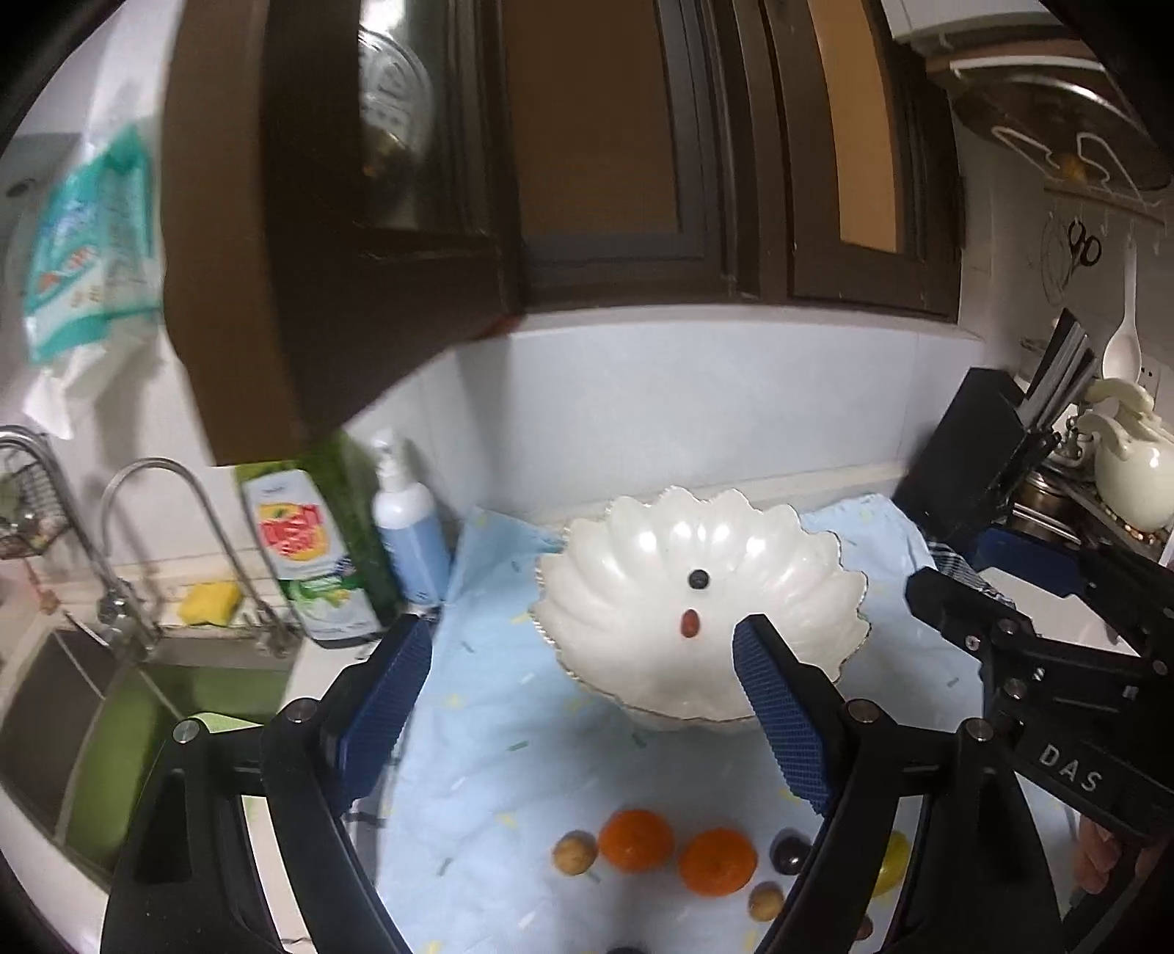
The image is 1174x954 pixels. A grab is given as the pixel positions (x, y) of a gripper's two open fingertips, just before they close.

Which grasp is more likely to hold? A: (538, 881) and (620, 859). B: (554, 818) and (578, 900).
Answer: B

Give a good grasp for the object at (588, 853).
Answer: [[569, 900], [578, 814]]

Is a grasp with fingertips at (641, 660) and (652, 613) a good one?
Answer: No

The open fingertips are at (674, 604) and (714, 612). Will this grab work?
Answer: No

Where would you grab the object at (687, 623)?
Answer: [[669, 625], [712, 630]]

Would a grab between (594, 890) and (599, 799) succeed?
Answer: No

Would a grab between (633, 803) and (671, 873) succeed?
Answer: Yes

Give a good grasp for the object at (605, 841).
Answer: [[583, 837], [690, 848]]

